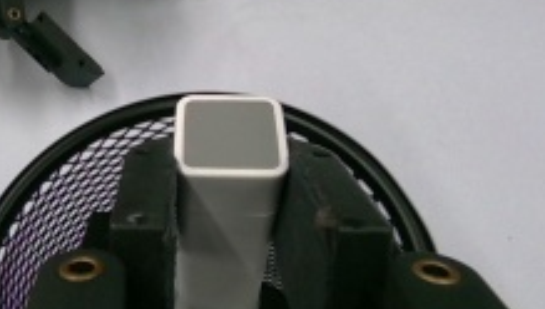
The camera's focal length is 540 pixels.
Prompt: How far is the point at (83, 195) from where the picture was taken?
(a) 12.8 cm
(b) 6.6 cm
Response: a

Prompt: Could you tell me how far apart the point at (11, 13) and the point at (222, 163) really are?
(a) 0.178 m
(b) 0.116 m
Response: a

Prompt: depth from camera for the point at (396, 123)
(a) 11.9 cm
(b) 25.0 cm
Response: b

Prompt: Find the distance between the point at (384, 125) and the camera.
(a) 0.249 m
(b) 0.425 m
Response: a

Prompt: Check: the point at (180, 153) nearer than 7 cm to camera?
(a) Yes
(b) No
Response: b

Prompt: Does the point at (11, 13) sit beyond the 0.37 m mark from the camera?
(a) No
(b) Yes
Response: a

